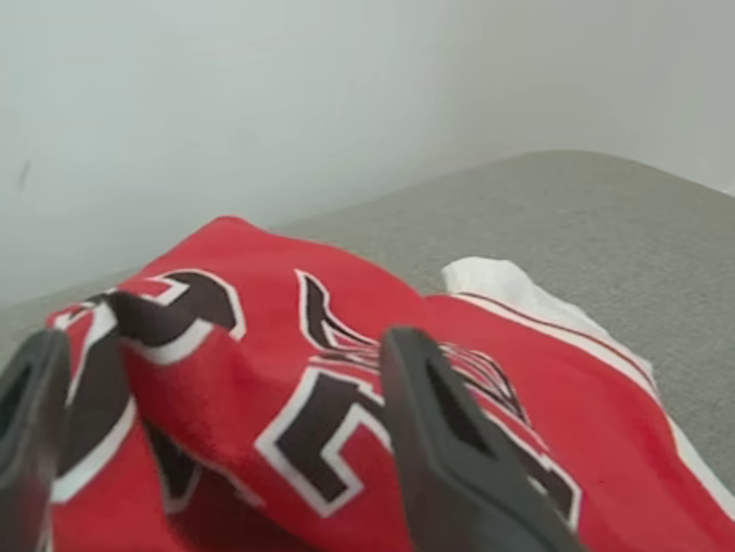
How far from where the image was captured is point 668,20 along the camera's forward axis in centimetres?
92.3

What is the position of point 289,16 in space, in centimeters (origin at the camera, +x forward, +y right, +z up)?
(57.5, -5.8, 18.8)

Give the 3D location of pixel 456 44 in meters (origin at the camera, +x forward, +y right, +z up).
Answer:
(0.723, 0.075, 0.204)

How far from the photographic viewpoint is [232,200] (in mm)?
607

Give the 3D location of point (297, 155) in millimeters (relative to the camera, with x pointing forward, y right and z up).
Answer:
(639, -58, 96)

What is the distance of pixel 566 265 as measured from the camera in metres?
0.506

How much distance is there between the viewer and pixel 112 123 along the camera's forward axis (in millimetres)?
501

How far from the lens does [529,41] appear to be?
2.608 feet

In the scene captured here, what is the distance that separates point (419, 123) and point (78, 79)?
1.138 ft

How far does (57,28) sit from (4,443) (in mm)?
428

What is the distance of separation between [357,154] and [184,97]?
0.638ft

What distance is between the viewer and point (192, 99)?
542mm

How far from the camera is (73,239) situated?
51.5cm

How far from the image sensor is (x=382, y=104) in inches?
27.10

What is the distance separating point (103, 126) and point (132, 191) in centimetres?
5.5

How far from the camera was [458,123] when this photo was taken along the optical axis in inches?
30.58
